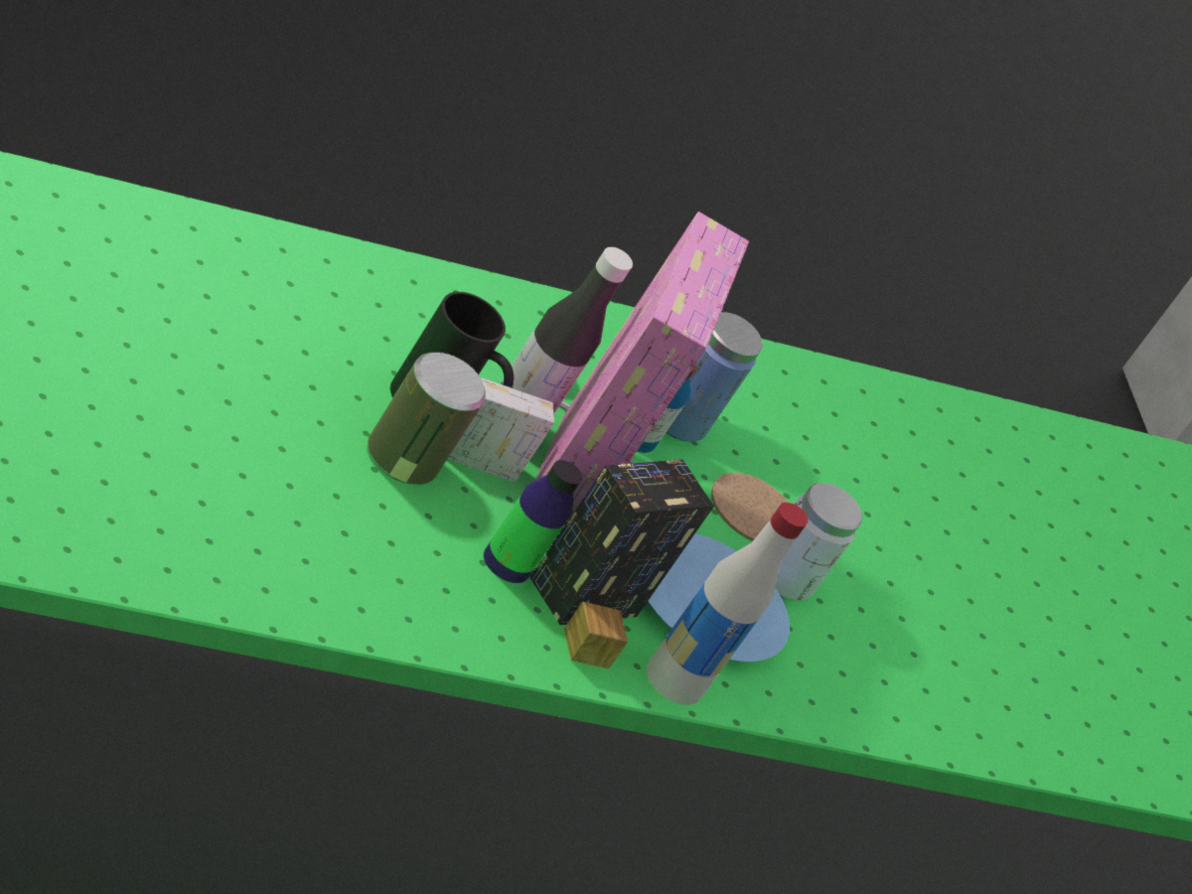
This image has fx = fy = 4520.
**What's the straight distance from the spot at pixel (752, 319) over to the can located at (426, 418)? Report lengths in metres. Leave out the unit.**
1.69

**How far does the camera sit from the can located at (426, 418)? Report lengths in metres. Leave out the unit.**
4.18

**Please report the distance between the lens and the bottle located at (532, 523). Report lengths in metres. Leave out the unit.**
4.16

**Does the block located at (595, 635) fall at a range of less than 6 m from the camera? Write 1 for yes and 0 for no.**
1

